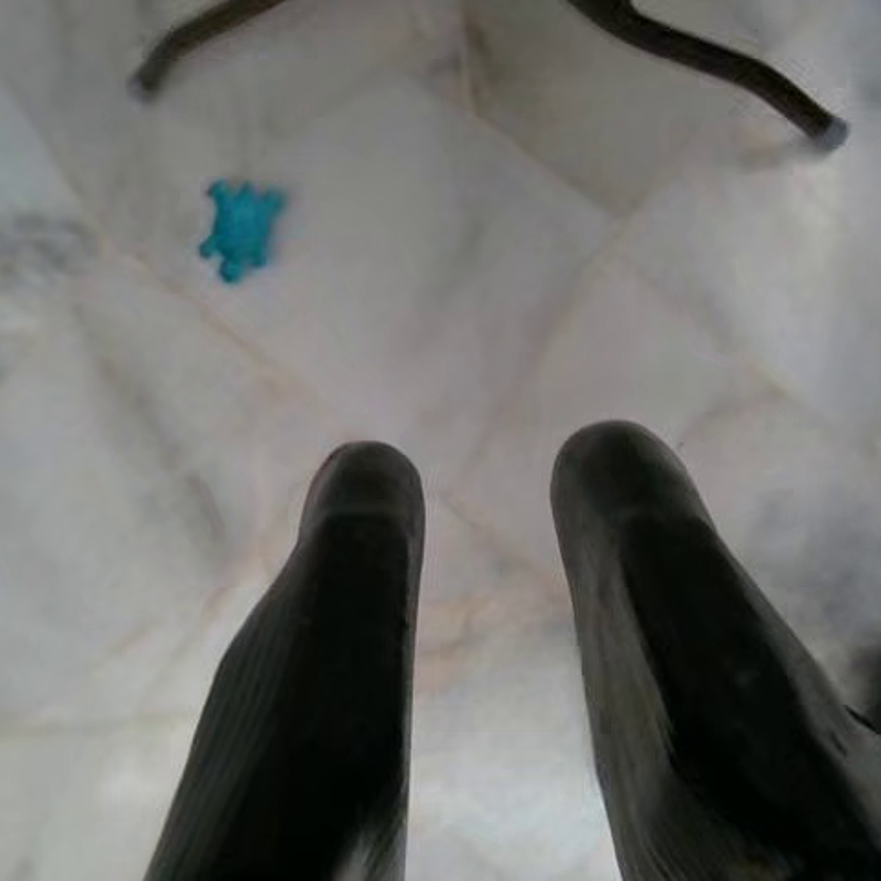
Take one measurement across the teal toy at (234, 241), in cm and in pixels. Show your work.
Real size ≈ 9.2 cm
Edges: (225, 280), (249, 184)
Size in the image = √((249 - 225)² + (280 - 184)²) = 99 px
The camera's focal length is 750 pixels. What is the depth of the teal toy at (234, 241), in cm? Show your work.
Distance = focal length · real size / size in the image = 750 · 9.2 / 99 = 69.7 cm
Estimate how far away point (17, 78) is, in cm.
78.2
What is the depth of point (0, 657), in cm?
73.1
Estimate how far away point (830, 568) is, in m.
0.64
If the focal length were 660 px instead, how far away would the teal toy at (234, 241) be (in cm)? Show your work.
Distance = focal length · real size / size in the image = 660 · 9.2 / 99 = 61.3 cm
